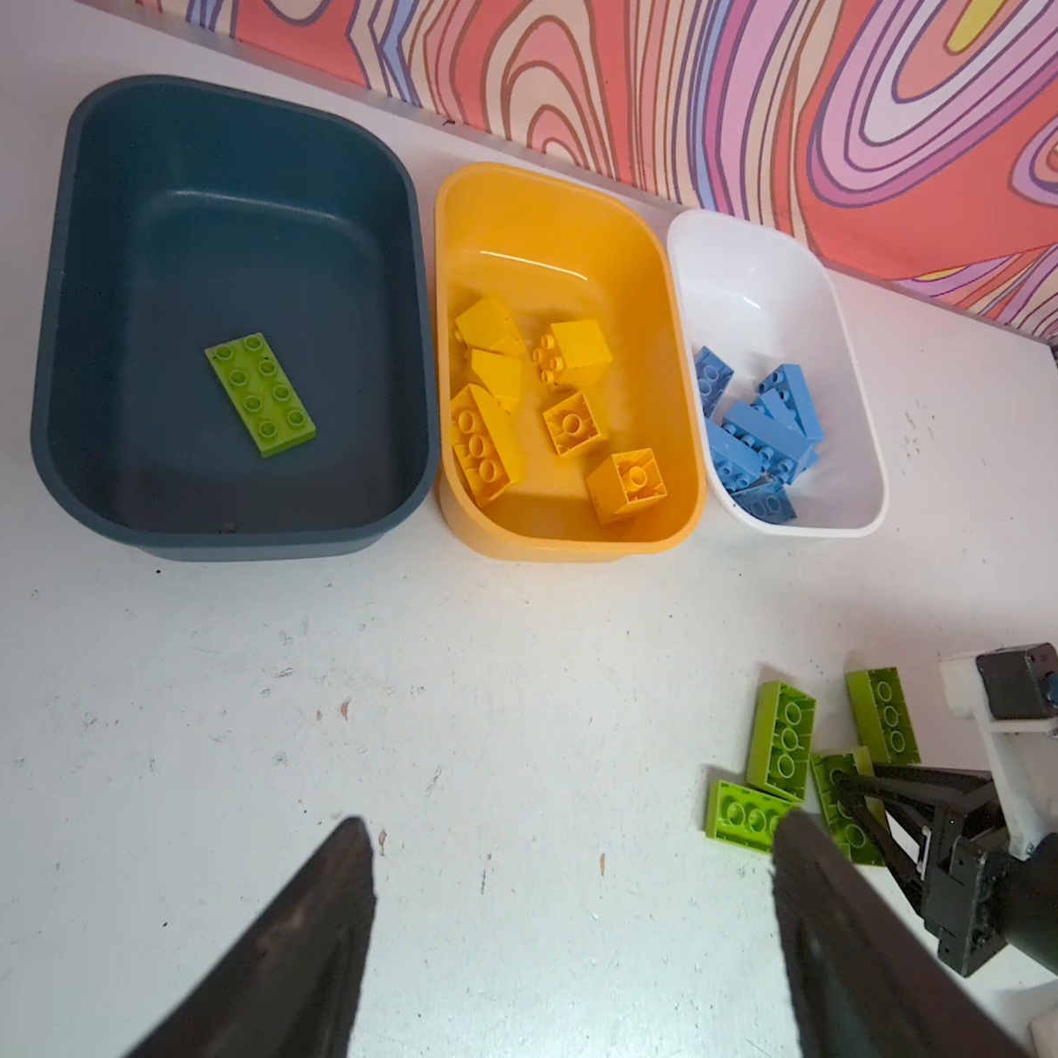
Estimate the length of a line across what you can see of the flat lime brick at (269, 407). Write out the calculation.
Physical size ~ 6.7 cm
Endpoints: (232, 340), (291, 447)
Size in the image = sqrt((291 - 232)**2 + (447 - 340)**2) = 122 px
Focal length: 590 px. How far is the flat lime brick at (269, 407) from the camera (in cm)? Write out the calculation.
Depth = focal length * physical size / size in the image = 590 * 6.7 / 122 = 32.4 cm
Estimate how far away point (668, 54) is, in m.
0.465
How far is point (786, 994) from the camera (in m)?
0.352
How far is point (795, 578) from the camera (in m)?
0.460
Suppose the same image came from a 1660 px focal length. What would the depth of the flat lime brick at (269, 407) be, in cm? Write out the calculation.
Depth = focal length * physical size / size in the image = 1660 * 6.7 / 122 = 91.2 cm
